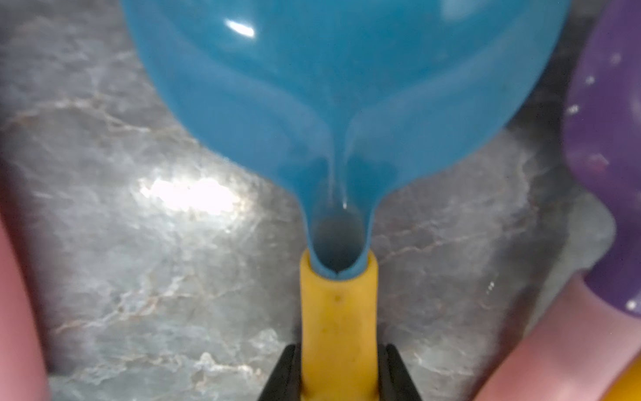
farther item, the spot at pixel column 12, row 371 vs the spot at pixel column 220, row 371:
The spot at pixel column 220, row 371
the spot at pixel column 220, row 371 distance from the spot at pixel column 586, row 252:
12.2 cm
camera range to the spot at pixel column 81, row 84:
6.4 cm
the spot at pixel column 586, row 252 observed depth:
7.9 cm
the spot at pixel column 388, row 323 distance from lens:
9.5 cm
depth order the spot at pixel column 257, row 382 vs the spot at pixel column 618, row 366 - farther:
The spot at pixel column 257, row 382
